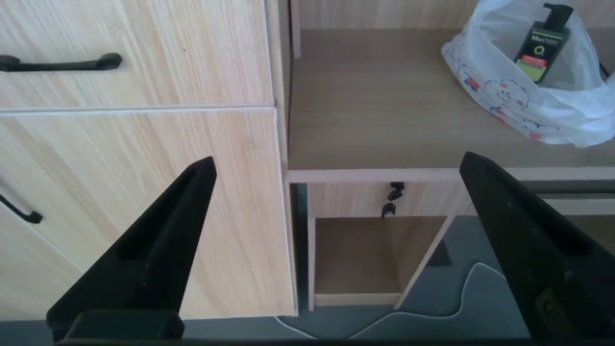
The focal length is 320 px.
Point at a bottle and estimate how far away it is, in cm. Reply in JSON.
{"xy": [550, 33], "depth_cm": 55.3}
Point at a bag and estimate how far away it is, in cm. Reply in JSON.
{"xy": [560, 111], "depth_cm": 45.6}
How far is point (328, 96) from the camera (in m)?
0.590
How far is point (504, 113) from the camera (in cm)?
52.7
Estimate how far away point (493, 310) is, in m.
1.018
